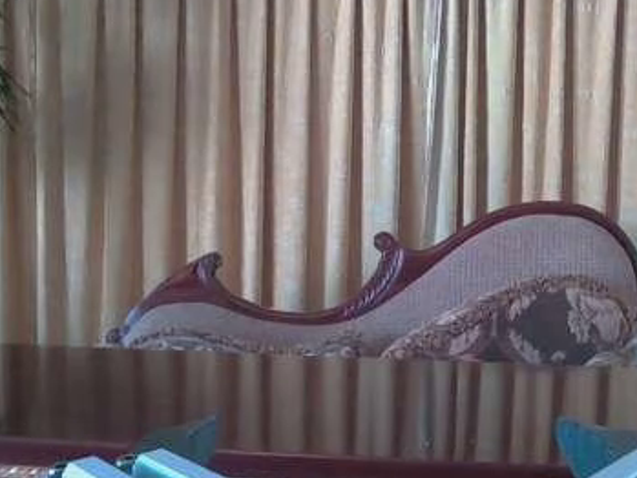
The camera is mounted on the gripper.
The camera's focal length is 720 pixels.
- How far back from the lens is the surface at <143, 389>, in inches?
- about 35.0 inches
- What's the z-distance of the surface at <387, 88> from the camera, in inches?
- about 108.9 inches
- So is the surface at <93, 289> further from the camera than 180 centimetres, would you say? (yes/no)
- yes
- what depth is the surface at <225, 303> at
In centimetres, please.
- about 232.4 centimetres
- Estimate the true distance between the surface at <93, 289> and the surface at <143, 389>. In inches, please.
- about 86.6 inches
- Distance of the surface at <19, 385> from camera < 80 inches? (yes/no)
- yes
